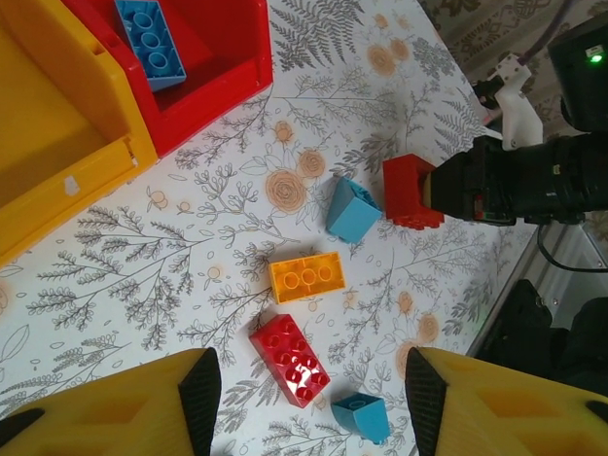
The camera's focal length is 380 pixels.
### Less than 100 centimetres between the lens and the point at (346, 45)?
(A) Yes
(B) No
A

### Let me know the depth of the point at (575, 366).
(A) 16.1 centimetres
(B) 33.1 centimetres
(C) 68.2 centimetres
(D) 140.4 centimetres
B

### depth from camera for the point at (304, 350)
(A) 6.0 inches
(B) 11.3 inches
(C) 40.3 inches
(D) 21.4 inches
B

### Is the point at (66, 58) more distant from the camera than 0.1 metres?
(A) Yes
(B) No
A

